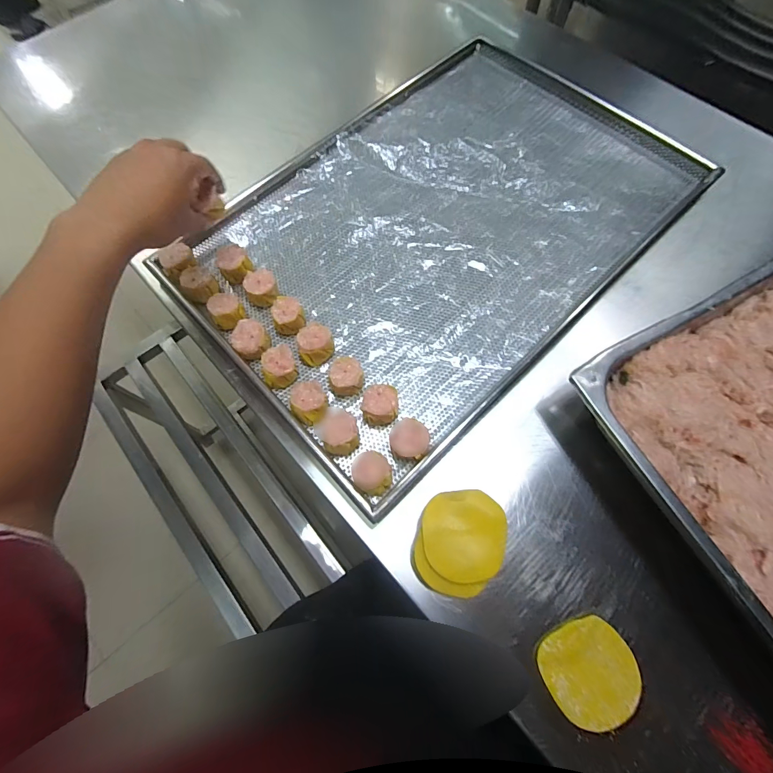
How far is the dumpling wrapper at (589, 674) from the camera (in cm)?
32.2
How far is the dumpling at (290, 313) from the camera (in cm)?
44.3
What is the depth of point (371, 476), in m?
0.354
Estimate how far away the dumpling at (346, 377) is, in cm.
41.2
